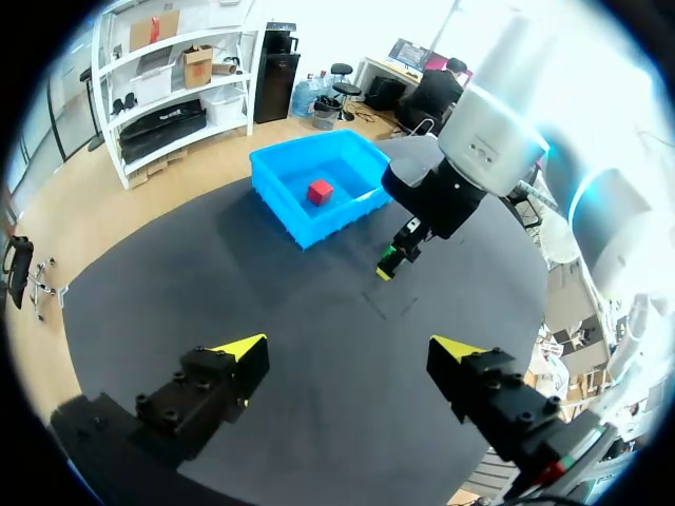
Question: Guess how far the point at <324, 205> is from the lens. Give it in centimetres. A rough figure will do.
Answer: 37

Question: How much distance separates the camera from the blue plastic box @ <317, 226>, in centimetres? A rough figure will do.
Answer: 28

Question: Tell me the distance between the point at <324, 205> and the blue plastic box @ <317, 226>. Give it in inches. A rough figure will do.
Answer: 4

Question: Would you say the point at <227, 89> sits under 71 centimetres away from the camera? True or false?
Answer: false

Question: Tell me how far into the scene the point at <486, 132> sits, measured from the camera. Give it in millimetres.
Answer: 132

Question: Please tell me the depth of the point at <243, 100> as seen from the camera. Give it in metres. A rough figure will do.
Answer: 1.21

